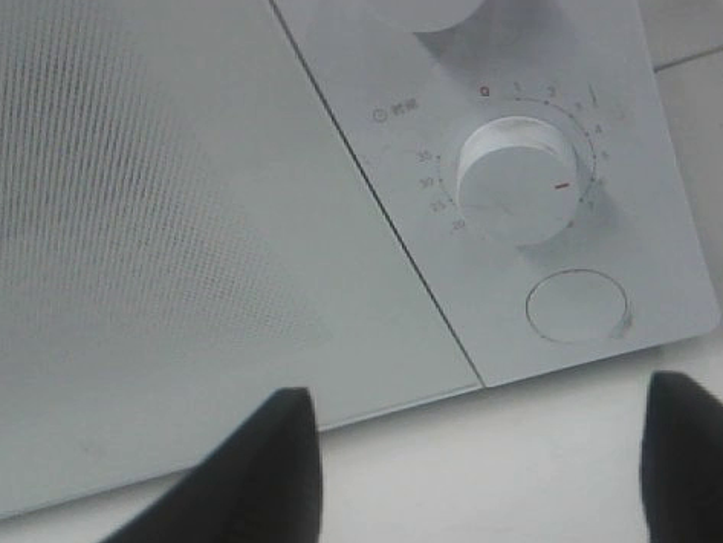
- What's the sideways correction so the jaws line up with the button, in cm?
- 4.1 centimeters to the right
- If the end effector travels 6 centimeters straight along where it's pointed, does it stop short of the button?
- yes
